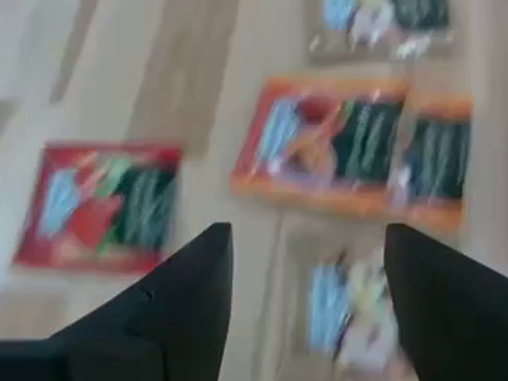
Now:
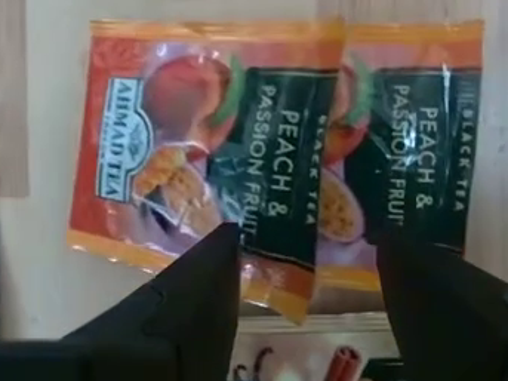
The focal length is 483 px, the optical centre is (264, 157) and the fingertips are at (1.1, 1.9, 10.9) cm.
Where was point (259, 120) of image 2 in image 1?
[360, 122]
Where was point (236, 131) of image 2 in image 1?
[346, 127]
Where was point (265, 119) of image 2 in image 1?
[364, 121]
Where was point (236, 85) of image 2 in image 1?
[348, 107]
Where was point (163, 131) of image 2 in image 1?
[305, 124]
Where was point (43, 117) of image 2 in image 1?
[222, 120]
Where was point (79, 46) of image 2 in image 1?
[254, 88]
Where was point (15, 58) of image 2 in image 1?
[213, 89]
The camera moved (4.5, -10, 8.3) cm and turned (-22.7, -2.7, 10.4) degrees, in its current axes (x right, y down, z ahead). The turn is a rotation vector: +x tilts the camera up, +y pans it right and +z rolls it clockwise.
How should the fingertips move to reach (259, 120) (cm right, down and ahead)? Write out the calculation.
Match in image 1: (360, 122)
Lens distortion: small
With the camera's turn undone = (360, 122) rotated by (22.7, 2.7, -10.4) degrees = (370, -111)
Shift in y = -111 - 120 = -231 px
Pixels from centre = -111 - 157 = -268 px
Depth = (focal length * move down - pixels from centre * move ahead) / shift = (483 * (-10) - (-268) * 8.3) / (-231) = (-4830 - (-2224.4)) / (-231) = -2605.6 / (-231) = 11.3 cm
Right of the camera = (x - centre x) * depth / focal length = (259 - 264) * 11.3 / 483 = -0.1 cm
Down from the camera = (y - centre y) * depth / focal length = (120 - 157) * 11.3 / 483 = -0.9 cm
From the fingertips = (right, down, depth) - fingertips = (-0.1, -0.9, 11.3) - (1.1, 1.9, 10.9) = (-1.2, -2.8, 0.4) cm
If I closed now, would that point be between the fingertips? no
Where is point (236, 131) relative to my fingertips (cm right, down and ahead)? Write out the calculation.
Match in image 1: (346, 127)
Lens distortion: small
With the camera's turn undone = (346, 127) rotated by (22.7, 2.7, -10.4) degrees = (354, -101)
Shift in y = -101 - 131 = -232 px
Pixels from centre = -101 - 157 = -258 px
Depth = (focal length * move down - pixels from centre * move ahead) / shift = (483 * (-10) - (-258) * 8.3) / (-232) = (-4830 - (-2141.4)) / (-232) = -2688.6 / (-232) = 11.6 cm
Right of the camera = (x - centre x) * depth / focal length = (236 - 264) * 11.6 / 483 = -0.7 cm
Down from the camera = (y - centre y) * depth / focal length = (131 - 157) * 11.6 / 483 = -0.6 cm
From the fingertips = (right, down, depth) - fingertips = (-0.7, -0.6, 11.6) - (1.1, 1.9, 10.9) = (-1.8, -2.5, 0.7) cm
If I closed now, would that point be between the fingertips? no
